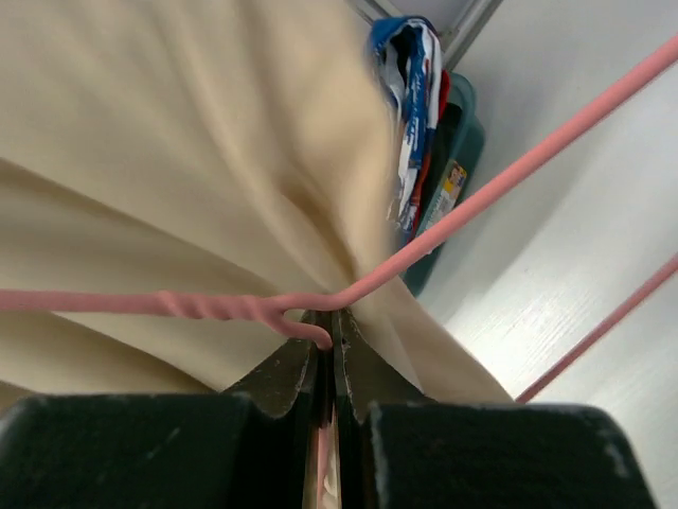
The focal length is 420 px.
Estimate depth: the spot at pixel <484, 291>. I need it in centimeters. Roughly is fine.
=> 52 cm.
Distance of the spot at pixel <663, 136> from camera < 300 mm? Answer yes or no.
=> No.
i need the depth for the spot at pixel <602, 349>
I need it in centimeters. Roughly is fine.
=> 40 cm.
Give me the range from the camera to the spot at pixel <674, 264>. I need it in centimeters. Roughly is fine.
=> 37 cm.
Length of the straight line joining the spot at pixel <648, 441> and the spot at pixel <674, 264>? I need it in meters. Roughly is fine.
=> 0.16 m.
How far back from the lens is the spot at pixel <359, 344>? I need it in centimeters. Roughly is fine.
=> 11 cm.
